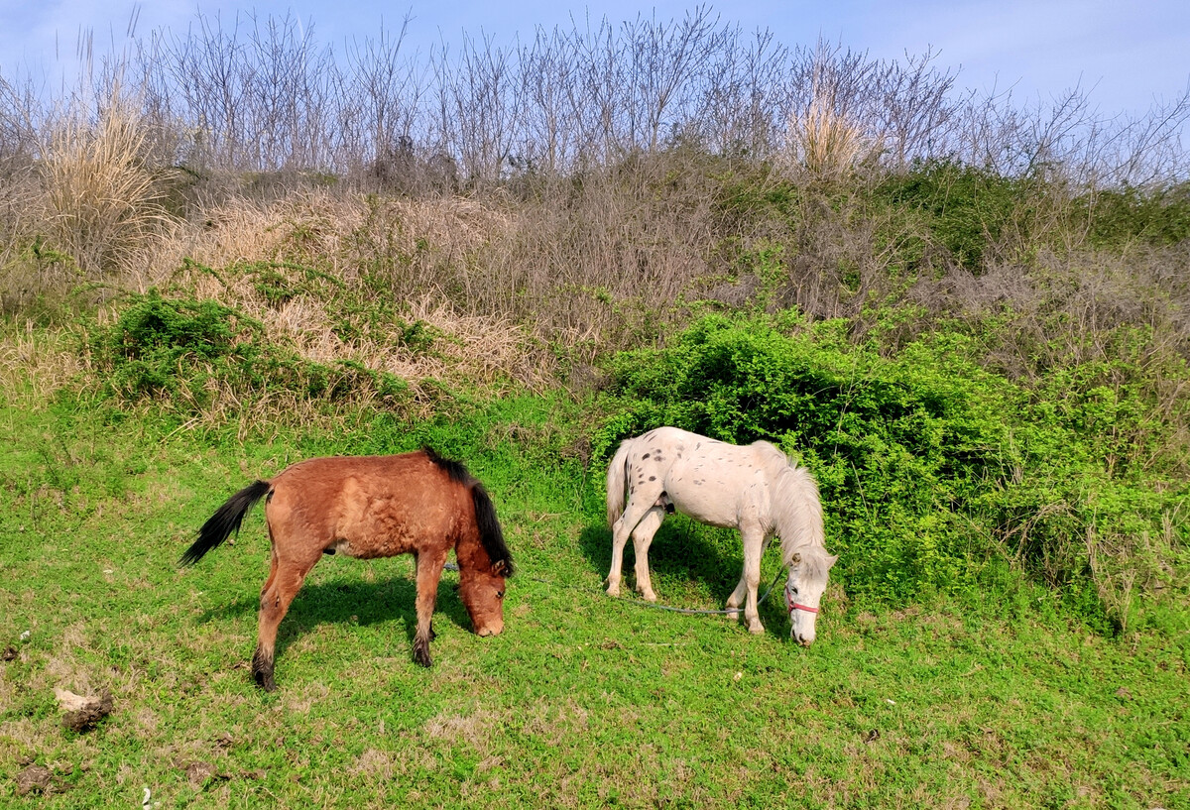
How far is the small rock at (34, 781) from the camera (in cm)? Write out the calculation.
Endpoints: (16, 779), (51, 779)
Real span ≈ 17.5 cm
Span in pixels = 51 − 16 = 35 px
Focal length ≈ 770 px
Distance = focal length × real span ÷ span in pixels = 770 × 17.5 ÷ 35 = 385.0 cm
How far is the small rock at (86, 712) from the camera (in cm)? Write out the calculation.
Endpoints: (56, 700), (112, 700)
Real span ≈ 31.5 cm
Span in pixels = 112 − 56 = 56 px
Distance = focal length × real span ÷ span in pixels = 770 × 31.5 ÷ 56 = 433.1 cm
